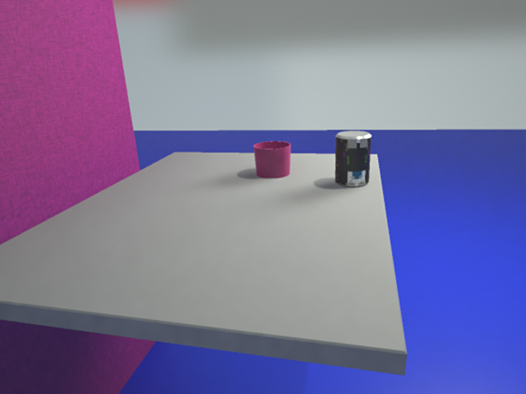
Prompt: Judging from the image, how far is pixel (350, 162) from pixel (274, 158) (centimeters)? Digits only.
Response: 18.0

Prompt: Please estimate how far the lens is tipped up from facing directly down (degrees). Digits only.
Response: 70

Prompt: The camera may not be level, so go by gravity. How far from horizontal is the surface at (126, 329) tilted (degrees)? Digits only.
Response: 90

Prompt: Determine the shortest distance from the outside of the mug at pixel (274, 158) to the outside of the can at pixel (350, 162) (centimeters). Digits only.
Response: 11.7

